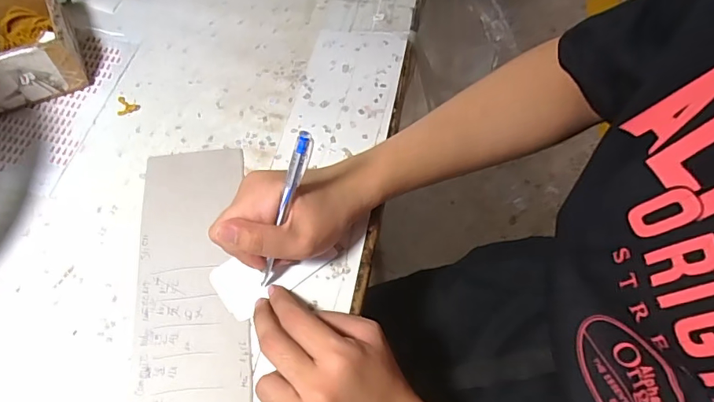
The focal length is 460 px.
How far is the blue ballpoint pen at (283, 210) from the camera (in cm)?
33.5
